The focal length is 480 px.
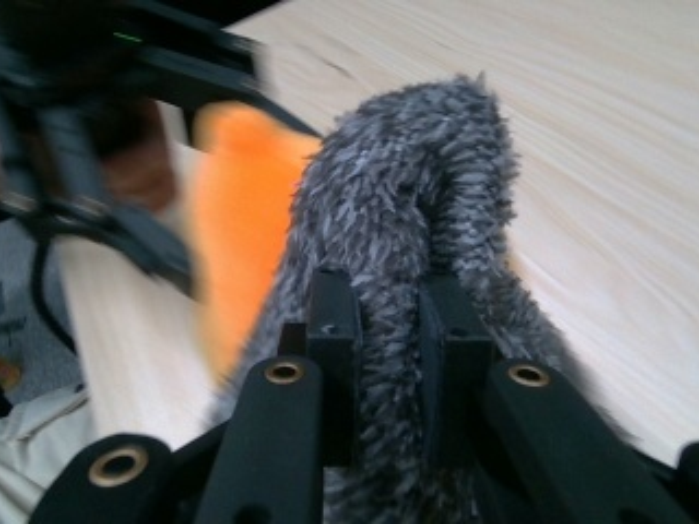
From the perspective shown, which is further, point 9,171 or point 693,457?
point 9,171

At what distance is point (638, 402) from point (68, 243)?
13.74 inches

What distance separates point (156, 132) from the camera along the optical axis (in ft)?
0.699

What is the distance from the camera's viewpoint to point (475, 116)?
93mm

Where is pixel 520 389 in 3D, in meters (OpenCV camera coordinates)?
(0.023, 0.017, 0.066)

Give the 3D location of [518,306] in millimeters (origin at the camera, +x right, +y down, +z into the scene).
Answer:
(34, 9, 98)

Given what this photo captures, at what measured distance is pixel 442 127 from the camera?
91mm

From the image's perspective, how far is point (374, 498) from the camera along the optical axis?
0.257 feet

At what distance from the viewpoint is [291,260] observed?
95 mm

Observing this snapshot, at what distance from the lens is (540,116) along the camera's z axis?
0.320 m

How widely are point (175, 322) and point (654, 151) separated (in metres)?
0.292

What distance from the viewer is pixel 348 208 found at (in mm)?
89

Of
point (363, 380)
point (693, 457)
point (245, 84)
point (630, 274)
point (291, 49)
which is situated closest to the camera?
point (693, 457)

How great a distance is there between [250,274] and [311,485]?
0.096 meters

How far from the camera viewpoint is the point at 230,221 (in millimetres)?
139

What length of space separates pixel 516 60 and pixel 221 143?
30.6 centimetres

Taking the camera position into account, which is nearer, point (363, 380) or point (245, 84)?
point (363, 380)
